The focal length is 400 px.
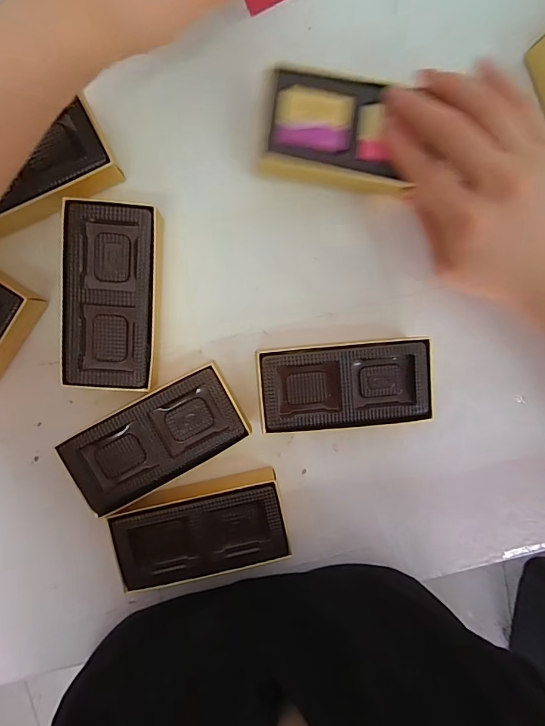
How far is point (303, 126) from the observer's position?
0.24 meters

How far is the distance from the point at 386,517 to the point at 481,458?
0.09 meters

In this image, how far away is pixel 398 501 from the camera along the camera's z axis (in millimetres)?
306

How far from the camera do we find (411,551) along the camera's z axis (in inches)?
12.16

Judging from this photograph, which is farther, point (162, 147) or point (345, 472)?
point (345, 472)

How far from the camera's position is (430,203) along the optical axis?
0.24 m

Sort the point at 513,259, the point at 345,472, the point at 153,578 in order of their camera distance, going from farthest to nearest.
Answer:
1. the point at 345,472
2. the point at 153,578
3. the point at 513,259

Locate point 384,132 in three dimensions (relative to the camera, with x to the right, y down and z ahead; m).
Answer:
(0.068, -0.141, 0.247)

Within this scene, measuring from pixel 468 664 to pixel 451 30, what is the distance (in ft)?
1.38

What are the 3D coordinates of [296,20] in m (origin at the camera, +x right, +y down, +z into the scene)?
(0.015, -0.223, 0.263)

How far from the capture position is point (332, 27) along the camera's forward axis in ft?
0.88

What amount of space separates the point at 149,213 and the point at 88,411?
0.14 m

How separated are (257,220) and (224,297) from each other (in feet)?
0.19

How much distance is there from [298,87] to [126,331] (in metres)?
0.18

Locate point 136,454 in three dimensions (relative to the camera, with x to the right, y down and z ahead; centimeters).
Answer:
(-8.9, 6.0, 25.6)

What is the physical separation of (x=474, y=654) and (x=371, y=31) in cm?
42.1

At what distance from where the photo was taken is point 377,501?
0.999 ft

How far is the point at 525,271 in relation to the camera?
239mm

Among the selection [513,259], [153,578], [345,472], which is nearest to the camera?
[513,259]

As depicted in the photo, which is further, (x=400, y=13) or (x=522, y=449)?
(x=522, y=449)

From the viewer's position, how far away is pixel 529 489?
0.32 metres

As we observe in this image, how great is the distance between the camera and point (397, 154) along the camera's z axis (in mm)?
246
